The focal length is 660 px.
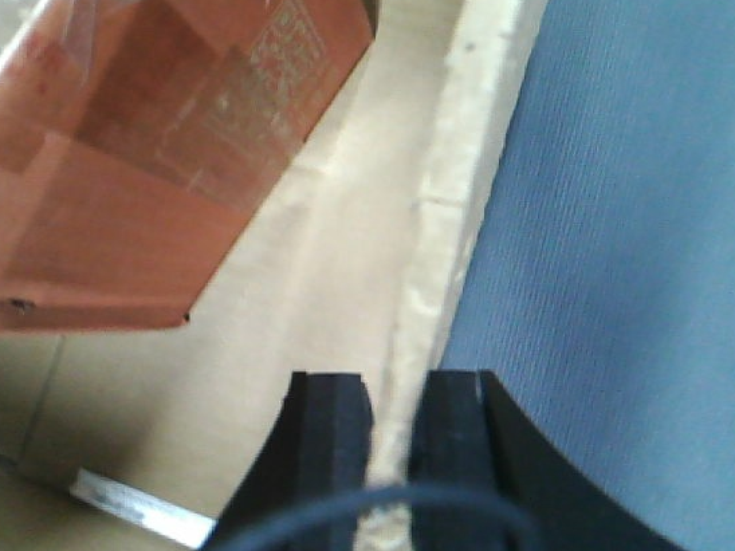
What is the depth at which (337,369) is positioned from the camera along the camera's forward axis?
0.954 feet

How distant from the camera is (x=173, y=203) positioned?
0.752ft

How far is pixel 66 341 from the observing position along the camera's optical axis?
31.6 cm

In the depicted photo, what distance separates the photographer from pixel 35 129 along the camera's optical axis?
160 mm

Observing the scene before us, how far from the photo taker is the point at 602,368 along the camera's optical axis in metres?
0.28

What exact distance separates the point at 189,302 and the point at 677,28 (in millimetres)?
246

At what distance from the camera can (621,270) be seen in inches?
11.15

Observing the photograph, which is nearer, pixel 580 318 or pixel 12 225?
pixel 12 225

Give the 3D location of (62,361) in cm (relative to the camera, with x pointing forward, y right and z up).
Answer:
(31.3, -13.9, -3.9)

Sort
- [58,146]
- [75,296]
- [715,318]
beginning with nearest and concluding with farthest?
[58,146] < [75,296] < [715,318]

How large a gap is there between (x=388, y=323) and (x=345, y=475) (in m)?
0.19

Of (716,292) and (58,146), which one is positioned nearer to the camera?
(58,146)

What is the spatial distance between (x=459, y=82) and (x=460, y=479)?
2.23 inches

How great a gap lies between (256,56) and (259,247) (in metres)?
0.11

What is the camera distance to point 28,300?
0.632ft

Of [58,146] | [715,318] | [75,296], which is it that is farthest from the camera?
[715,318]

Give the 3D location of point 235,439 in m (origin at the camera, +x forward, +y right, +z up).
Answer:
(0.300, -0.058, -0.072)

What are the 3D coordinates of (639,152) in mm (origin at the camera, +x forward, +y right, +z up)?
(284, 118, 54)

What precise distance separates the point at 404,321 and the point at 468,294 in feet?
0.63

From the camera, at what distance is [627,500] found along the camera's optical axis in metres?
0.28

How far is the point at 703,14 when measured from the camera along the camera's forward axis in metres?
0.28

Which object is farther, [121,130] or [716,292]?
[716,292]

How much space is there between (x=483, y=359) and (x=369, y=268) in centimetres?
6.4
